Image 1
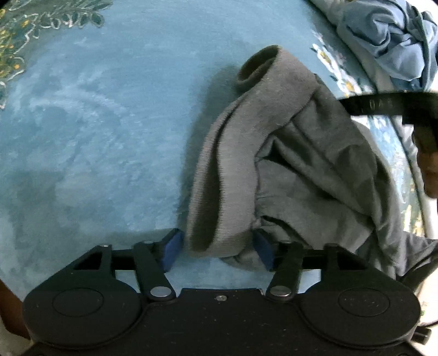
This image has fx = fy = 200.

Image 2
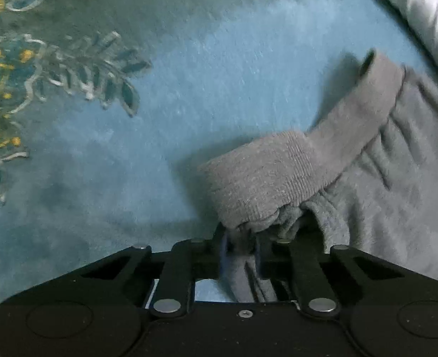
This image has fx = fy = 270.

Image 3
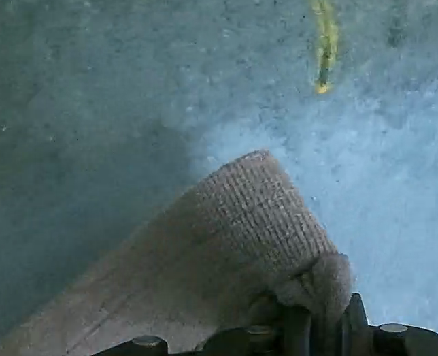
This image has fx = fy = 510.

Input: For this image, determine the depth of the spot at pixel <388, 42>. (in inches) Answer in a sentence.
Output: The camera is 9.4 inches from the spot at pixel <388, 42>.
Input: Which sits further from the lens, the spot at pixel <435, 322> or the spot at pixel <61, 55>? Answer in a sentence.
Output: It's the spot at pixel <435, 322>.
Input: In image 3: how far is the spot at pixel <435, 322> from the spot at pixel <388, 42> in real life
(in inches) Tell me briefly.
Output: approx 5.8 inches
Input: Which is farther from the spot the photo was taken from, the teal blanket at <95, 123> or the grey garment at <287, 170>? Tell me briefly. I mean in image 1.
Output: The grey garment, I'd say.
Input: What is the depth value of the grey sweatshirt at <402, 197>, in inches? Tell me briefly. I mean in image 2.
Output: Close to 7.4 inches.
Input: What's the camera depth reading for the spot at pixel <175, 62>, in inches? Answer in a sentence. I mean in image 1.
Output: It's 6.3 inches away.
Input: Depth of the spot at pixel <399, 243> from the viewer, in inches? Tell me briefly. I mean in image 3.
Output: 9.2 inches or so.
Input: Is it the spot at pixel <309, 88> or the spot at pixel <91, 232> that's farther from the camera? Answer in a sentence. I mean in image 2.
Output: The spot at pixel <309, 88>, it's more distant.
